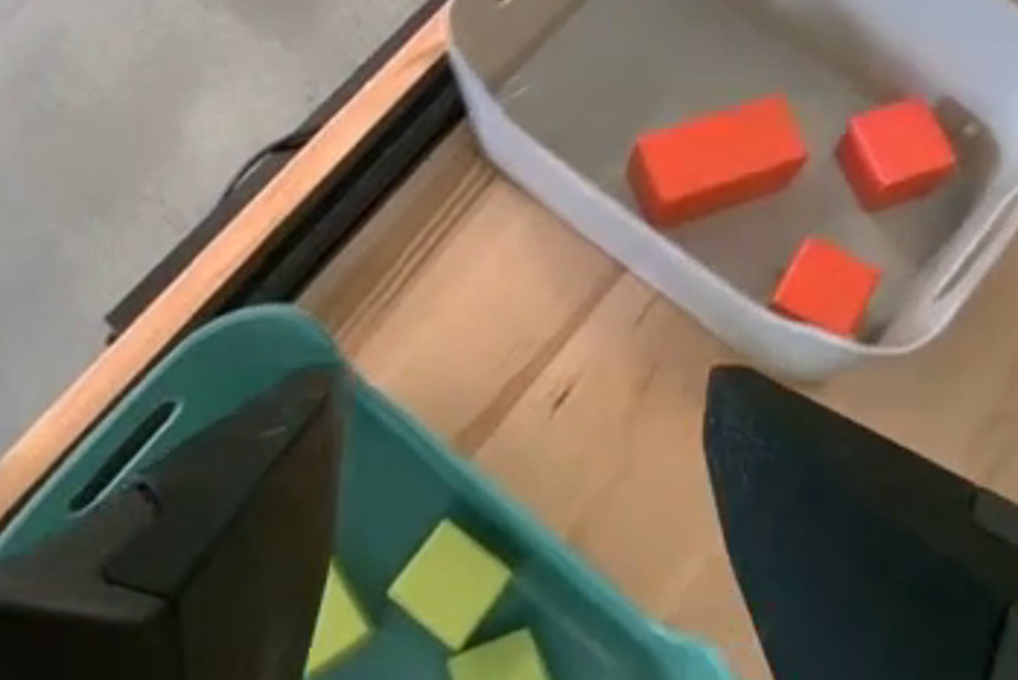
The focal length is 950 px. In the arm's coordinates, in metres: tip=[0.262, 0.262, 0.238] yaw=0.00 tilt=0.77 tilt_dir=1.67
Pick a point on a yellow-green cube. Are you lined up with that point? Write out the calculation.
Yellow-green cube: pixel (342, 628)
Spot straight below the gripper: (552, 579)
Gap right in the image: about -0.068 m
Gap up in the image: about -0.017 m
Image right, in the arm's axes = (cos(yaw), sin(yaw)) = (cos(0.00), sin(0.00)) = (1.000, 0.000)
Image up, in the arm's axes = (-sin(yaw), cos(yaw)) = (0.000, 1.000)
Move = gap right * image right + gap up * image up = -0.068 * (1.000, 0.000) + (-0.017) * (0.000, 1.000) = (-0.068, -0.017) m
Target = tip + move = (0.262, 0.262) + (-0.068, -0.017) = (0.194, 0.245) m
Distance to move = sqrt((-0.068)^2 + (-0.017)^2) = 0.070 m
Lined up (within 0.02 m)? 0.070 >= 0.02, so no
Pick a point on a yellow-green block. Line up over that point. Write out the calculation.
Yellow-green block: pixel (453, 579)
Spot straight below the gripper: (552, 579)
Gap right in the image: about -0.032 m
Gap up in the image: about -0.002 m
Image right, in the arm's axes = (cos(yaw), sin(yaw)) = (cos(0.00), sin(0.00)) = (1.000, 0.000)
Image up, in the arm's axes = (-sin(yaw), cos(yaw)) = (0.000, 1.000)
Move = gap right * image right + gap up * image up = -0.032 * (1.000, 0.000) + (-0.002) * (0.000, 1.000) = (-0.032, -0.002) m
Target = tip + move = (0.262, 0.262) + (-0.032, -0.002) = (0.230, 0.260) m
Distance to move = sqrt((-0.032)^2 + (-0.002)^2) = 0.032 m
Lined up before moving (within 0.02 m)? 0.032 >= 0.02, so no
